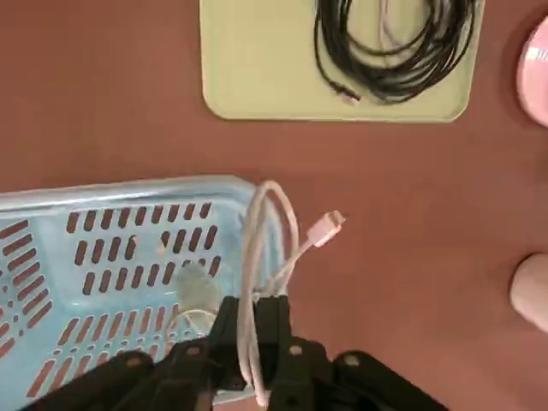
Q1. Depth ordering question: pixel (x=506, y=92) in front of pixel (x=21, y=307) relative to the camera? Yes or no?
A1. No.

Q2. Distance of pixel (x=245, y=53) from the lens? [cm]
A2. 41.5 cm.

Q3. Can you estimate how far pixel (x=41, y=37) is from pixel (x=366, y=303)? [cm]
A3. 57.5 cm.

Q4. Does the camera see pixel (x=366, y=303) at a greater distance than pixel (x=41, y=37)? Yes or no?
A4. Yes.

Q5. How far does the camera sit from pixel (x=115, y=65)? [cm]
A5. 39.3 cm.

